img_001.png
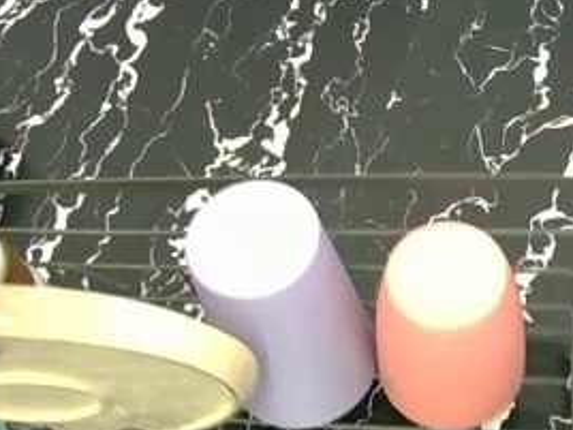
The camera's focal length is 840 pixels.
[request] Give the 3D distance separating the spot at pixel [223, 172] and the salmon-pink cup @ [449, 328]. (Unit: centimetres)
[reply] 27.2
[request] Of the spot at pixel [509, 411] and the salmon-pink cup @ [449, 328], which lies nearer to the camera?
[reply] salmon-pink cup @ [449, 328]
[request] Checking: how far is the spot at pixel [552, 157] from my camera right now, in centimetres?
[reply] 54.7
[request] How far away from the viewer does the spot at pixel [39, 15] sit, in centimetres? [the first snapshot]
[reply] 72.0
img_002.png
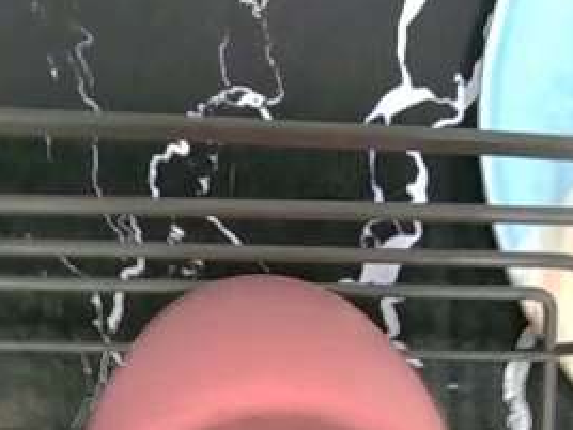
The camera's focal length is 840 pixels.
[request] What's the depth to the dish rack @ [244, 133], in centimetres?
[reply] 12.9
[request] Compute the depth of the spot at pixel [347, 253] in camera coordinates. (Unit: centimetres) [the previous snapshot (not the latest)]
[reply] 53.4
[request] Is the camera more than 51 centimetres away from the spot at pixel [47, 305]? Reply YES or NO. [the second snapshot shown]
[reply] NO
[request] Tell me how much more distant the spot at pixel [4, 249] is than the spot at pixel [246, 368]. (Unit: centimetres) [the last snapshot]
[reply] 12.5
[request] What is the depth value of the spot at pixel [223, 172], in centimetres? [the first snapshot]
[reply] 59.0
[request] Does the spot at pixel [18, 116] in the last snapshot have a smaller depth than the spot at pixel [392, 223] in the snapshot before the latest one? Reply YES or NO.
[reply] YES
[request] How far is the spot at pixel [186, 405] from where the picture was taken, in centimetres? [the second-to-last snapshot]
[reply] 37.0
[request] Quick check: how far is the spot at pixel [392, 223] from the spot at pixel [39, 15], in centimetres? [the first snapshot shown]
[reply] 36.5
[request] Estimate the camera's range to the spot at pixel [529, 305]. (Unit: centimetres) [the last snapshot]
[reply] 23.6
